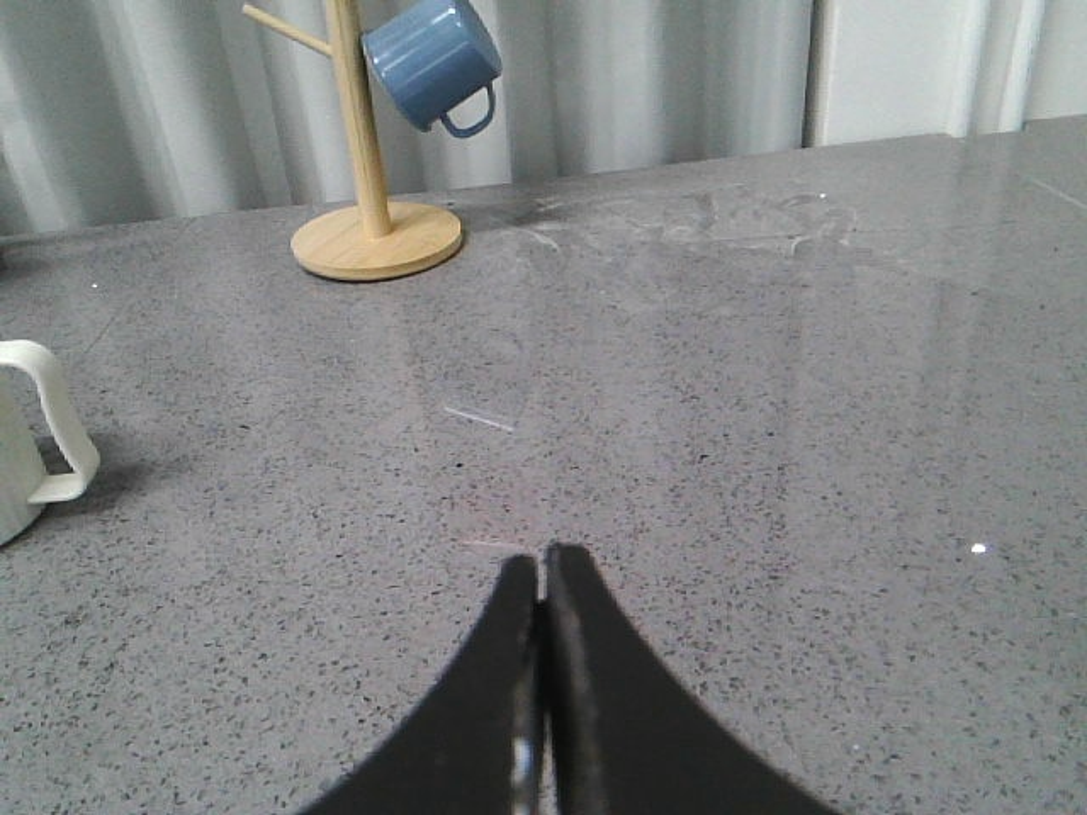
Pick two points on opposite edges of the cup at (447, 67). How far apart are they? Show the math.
Actual span ≈ 7.6 cm
Edges: (393, 99), (491, 42)
Span in pixels = √((491 − 393)² + (99 − 42)²) = 113 px
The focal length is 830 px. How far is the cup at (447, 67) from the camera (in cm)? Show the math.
Distance = focal length × actual span / span in pixels = 830 × 7.6 / 113 = 55.8 cm
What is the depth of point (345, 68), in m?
0.549
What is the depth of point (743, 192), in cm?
67.8
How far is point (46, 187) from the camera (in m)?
0.711
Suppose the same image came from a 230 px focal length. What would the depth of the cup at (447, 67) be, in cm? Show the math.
Distance = focal length × actual span / span in pixels = 230 × 7.6 / 113 = 15.5 cm
